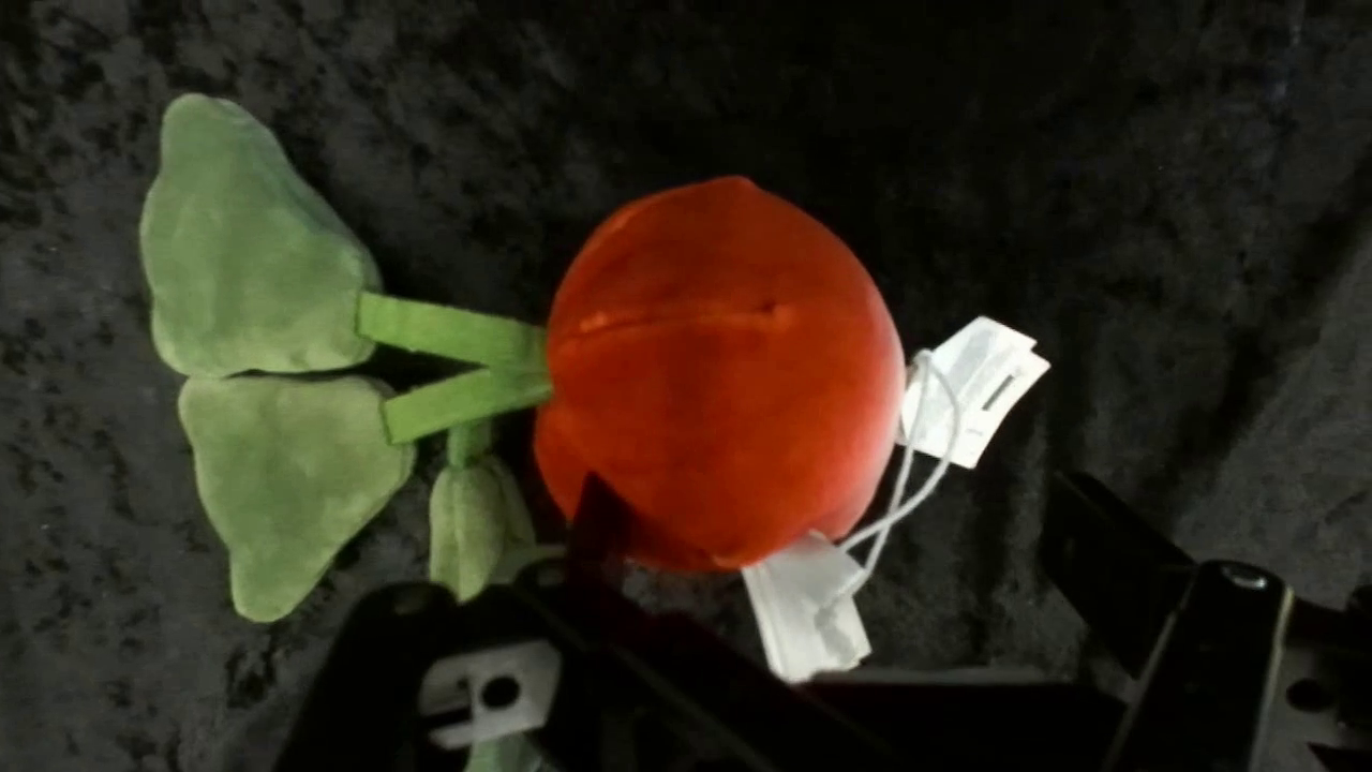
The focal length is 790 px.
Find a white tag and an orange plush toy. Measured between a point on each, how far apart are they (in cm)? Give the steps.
White tag: at (811, 628), depth ≈ 14.9 cm
Orange plush toy: at (726, 360), depth ≈ 13.6 cm
Offset across the image ≈ 5.3 cm
Depth offset = 14.9 - 13.6 = 1.3 cm
Straight-line distance = √(offset across the image² + depth offset²) = √(5.3² + 1.3²) = 5.5 cm
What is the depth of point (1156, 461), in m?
0.200
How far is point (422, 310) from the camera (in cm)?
16.6
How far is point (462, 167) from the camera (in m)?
0.195
